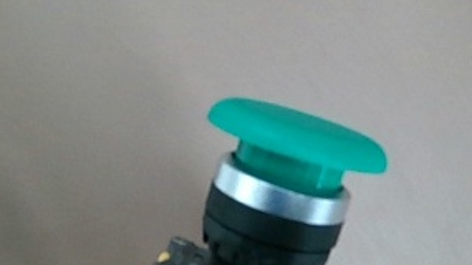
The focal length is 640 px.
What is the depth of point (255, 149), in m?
0.132
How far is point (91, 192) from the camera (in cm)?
33.4
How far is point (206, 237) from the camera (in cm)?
13.8
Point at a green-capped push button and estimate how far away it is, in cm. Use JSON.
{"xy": [297, 149], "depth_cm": 12.5}
